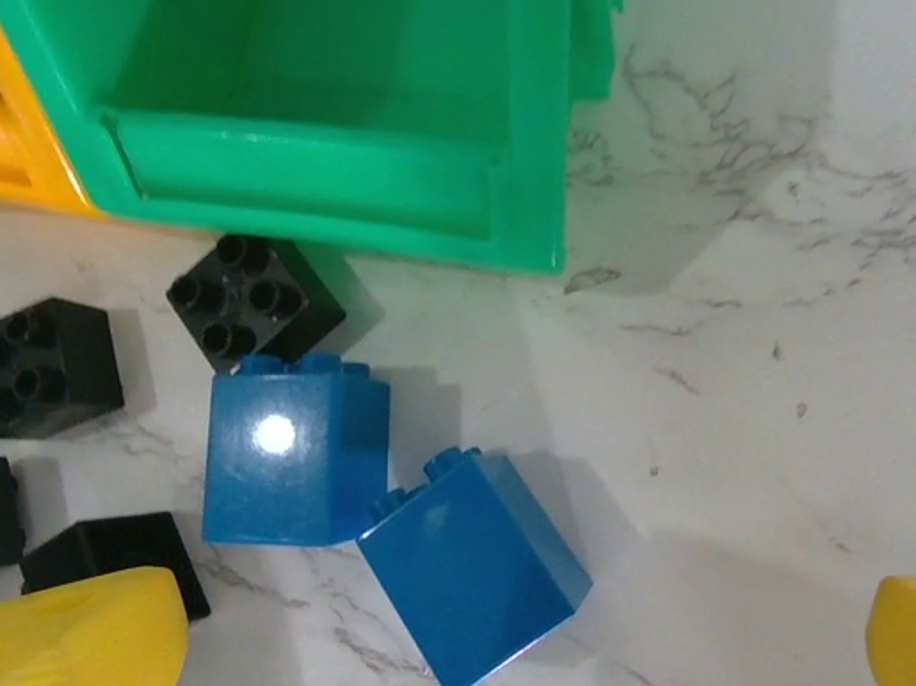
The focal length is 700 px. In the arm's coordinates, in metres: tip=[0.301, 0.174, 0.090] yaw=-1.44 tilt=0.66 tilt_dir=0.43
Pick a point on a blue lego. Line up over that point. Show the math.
Blue lego: pixel (477, 573)
Spot straight below the gripper: (600, 553)
Offset right in the picture: about -0.022 m
Offset up in the picture: about -0.001 m
Picture right, in the arm's axes = (cos(yaw), sin(yaw)) = (cos(-1.44), sin(-1.44)) = (0.130, -0.991)
Picture up, in the arm's axes = (-sin(yaw), cos(yaw)) = (0.991, 0.130)
Move = offset right * picture right + offset up * picture up = -0.022 * (0.130, -0.991) + (-0.001) * (0.991, 0.130) = (-0.004, 0.022) m
Target = tip + move = (0.301, 0.174) + (-0.004, 0.022) = (0.297, 0.196) m
Length of the move = sqrt((-0.004)^2 + 0.022^2) = 0.022 m
Lined up before moving (within 0.02 m)? 0.022 >= 0.02, so no
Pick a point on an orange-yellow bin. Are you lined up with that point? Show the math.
Orange-yellow bin: pixel (11, 157)
Spot straight below the gripper: (600, 553)
Offset right in the picture: about -0.143 m
Offset up in the picture: about 0.096 m
Picture right, in the arm's axes = (cos(yaw), sin(yaw)) = (cos(-1.44), sin(-1.44)) = (0.130, -0.991)
Picture up, in the arm's axes = (-sin(yaw), cos(yaw)) = (0.991, 0.130)
Move = offset right * picture right + offset up * picture up = -0.143 * (0.130, -0.991) + 0.096 * (0.991, 0.130) = (0.077, 0.154) m
Target = tip + move = (0.301, 0.174) + (0.077, 0.154) = (0.378, 0.328) m
Length of the move = sqrt(0.077^2 + 0.154^2) = 0.172 m
Lined up (within 0.02 m)? 0.172 >= 0.02, so no
